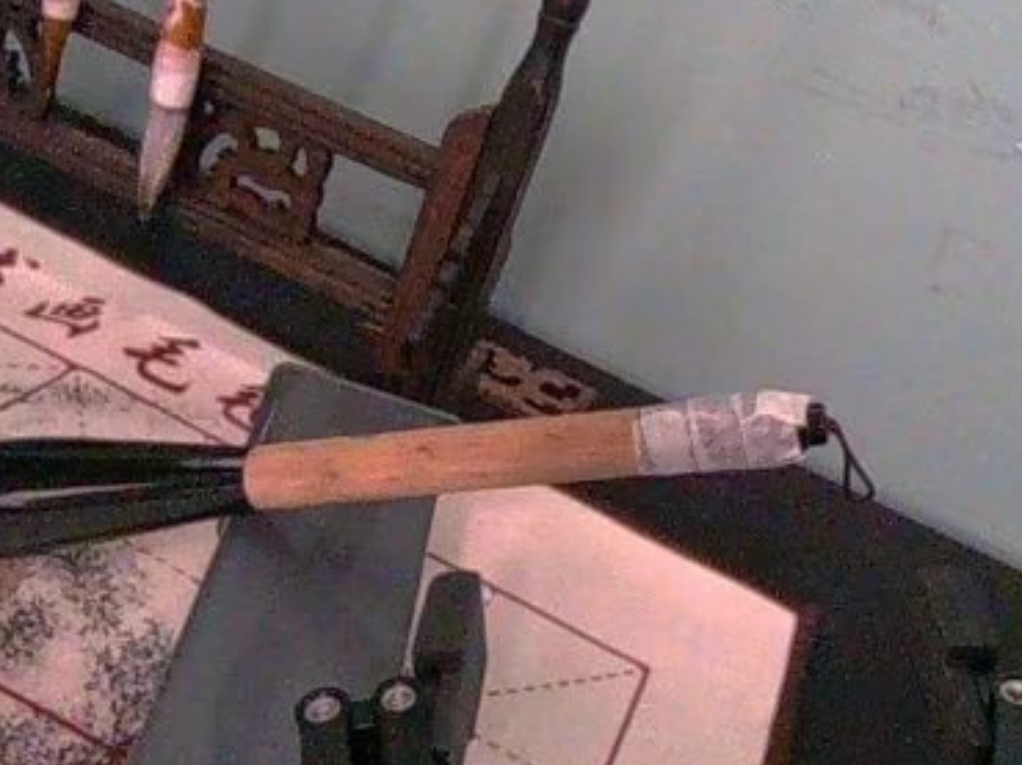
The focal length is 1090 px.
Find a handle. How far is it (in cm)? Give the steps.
Location: (741, 432)
Opposite edges: (243, 473), (807, 426)
Size in pixels = √((807 - 243)² + (473 - 426)²) = 566 px
Real size ≈ 11.4 cm
Distance = focal length × real size / size in pixels = 1090 × 11.4 / 566 = 22.0 cm
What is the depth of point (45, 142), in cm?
33.9
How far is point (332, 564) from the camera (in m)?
0.229
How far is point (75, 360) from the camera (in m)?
0.344
